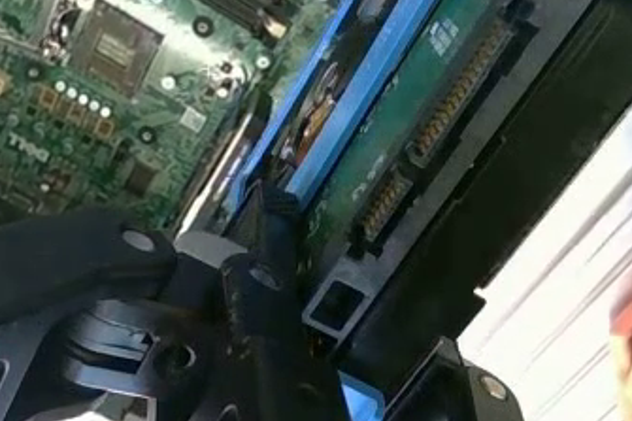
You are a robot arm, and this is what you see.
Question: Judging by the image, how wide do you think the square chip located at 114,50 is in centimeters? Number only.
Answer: 4.2

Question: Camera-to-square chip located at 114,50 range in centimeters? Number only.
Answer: 42.9

